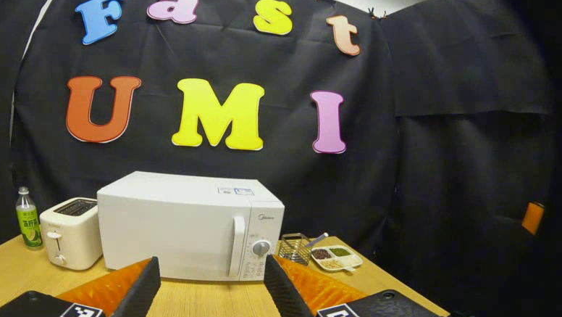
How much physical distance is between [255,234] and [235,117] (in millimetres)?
535

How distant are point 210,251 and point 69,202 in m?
0.410

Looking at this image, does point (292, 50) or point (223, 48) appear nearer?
point (223, 48)

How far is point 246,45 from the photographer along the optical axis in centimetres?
85.4

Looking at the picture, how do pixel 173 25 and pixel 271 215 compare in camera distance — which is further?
pixel 173 25

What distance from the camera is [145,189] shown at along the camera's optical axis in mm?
445

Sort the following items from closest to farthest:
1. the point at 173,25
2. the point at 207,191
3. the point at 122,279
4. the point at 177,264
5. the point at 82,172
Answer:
the point at 122,279, the point at 177,264, the point at 207,191, the point at 82,172, the point at 173,25

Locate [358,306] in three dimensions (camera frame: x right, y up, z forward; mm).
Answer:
(39, -70, 77)

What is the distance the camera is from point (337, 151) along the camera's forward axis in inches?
38.38

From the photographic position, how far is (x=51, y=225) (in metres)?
0.289

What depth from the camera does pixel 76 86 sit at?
1.897 ft

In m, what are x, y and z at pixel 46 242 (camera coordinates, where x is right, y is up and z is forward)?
(-0.504, -0.230, 0.283)

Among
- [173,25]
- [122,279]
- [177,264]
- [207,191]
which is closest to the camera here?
[122,279]

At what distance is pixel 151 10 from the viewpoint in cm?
68.3

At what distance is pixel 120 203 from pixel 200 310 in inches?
11.85

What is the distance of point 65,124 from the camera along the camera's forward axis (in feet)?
1.875

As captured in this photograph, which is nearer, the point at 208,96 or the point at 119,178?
the point at 119,178

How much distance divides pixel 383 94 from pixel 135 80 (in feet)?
3.684

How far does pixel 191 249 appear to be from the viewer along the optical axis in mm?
429

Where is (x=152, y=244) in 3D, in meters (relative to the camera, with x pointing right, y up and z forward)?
(-0.258, -0.212, 0.400)

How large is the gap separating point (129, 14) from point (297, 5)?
2.603ft

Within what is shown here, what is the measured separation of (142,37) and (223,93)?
0.437 metres

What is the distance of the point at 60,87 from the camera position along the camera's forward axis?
21.36 inches
